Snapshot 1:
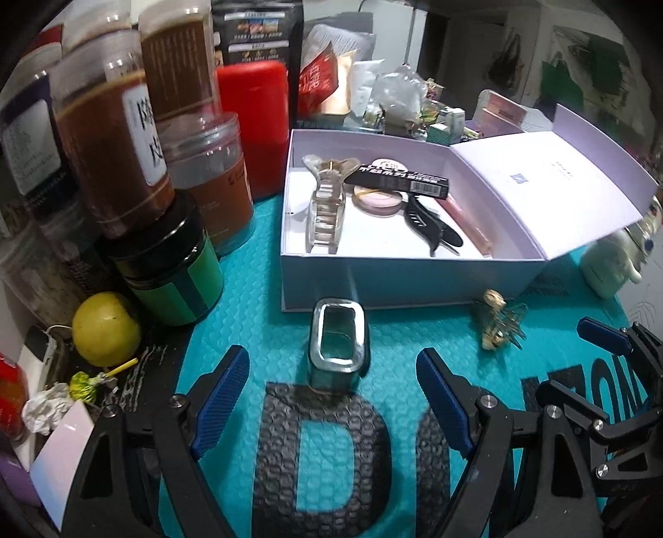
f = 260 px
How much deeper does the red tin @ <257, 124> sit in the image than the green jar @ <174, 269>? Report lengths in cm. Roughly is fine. 7 centimetres
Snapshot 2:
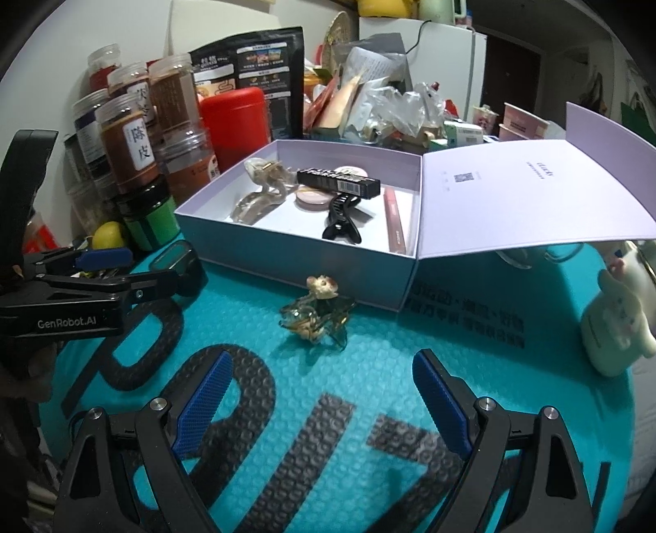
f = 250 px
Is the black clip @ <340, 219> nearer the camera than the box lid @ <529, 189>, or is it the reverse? The box lid
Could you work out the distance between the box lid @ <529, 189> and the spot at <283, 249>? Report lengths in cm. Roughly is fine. 21 centimetres
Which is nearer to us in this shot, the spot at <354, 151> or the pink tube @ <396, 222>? The pink tube @ <396, 222>
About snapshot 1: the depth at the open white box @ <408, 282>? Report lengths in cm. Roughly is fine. 17 centimetres
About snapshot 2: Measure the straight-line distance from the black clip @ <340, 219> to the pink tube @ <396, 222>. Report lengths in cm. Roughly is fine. 6 centimetres
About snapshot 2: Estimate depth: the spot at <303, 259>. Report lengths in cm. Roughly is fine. 19 centimetres
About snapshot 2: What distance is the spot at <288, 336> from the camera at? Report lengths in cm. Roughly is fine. 19 centimetres
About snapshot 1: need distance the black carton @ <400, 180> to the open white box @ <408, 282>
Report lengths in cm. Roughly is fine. 14 centimetres
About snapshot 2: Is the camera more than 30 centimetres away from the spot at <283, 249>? No
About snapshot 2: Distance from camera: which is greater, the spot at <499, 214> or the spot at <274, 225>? The spot at <274, 225>
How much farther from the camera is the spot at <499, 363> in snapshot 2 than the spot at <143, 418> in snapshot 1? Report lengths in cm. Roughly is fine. 10 centimetres
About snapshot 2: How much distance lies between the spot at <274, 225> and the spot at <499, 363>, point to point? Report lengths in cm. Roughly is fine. 26 centimetres
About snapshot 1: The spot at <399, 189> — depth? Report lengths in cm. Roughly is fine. 26 centimetres
